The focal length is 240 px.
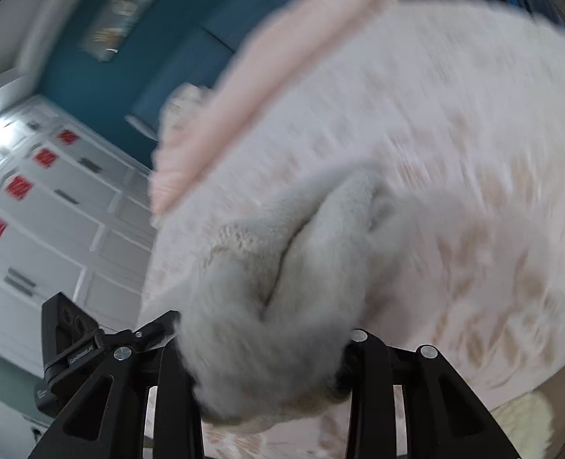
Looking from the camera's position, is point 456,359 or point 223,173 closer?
point 456,359

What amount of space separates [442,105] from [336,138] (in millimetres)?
233

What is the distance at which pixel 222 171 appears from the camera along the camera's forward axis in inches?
33.34

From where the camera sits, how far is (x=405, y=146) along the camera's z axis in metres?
0.33

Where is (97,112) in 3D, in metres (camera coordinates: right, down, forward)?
(-1.689, -1.090, 1.537)

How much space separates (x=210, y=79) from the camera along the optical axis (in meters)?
1.49

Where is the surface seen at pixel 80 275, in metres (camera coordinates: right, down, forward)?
(-1.252, 0.287, 1.085)

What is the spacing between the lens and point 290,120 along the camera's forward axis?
673mm

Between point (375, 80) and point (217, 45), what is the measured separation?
4.766 ft

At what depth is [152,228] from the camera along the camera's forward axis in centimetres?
178.8

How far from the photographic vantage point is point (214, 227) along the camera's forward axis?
653 millimetres

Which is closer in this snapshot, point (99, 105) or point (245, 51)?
point (245, 51)

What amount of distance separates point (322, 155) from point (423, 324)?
371 mm

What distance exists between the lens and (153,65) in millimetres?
1359

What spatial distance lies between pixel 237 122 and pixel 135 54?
140.5cm

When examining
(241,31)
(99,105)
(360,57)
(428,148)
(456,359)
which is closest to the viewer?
(456,359)

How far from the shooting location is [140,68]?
1.35 m

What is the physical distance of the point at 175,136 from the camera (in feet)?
3.91

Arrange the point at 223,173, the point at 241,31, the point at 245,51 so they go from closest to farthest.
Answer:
the point at 223,173 → the point at 245,51 → the point at 241,31

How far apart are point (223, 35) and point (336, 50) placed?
1.07 metres

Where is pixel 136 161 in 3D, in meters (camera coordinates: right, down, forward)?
(-1.431, -0.680, 1.996)

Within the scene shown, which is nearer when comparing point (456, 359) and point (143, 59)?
point (456, 359)

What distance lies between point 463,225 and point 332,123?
0.38m
